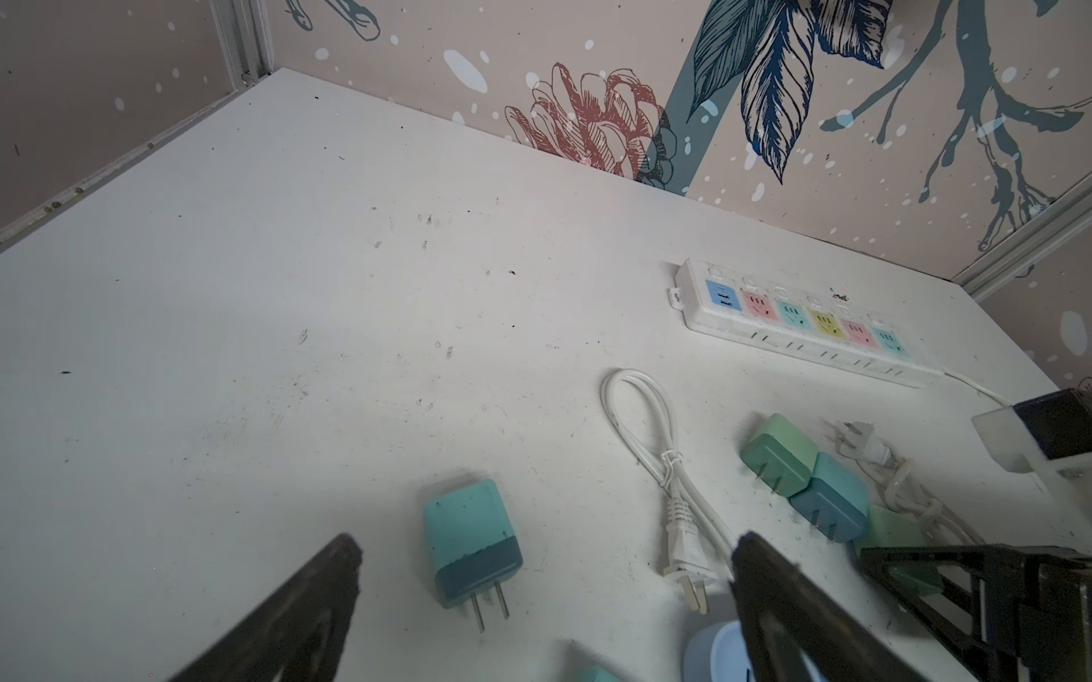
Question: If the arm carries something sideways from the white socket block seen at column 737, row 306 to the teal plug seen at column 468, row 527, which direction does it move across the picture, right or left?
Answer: left

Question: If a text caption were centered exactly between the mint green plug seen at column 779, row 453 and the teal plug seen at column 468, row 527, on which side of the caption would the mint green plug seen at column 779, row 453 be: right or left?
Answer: right

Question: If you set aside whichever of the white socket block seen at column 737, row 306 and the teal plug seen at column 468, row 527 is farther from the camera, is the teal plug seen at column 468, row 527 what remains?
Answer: yes

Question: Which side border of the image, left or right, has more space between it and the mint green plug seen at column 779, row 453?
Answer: left

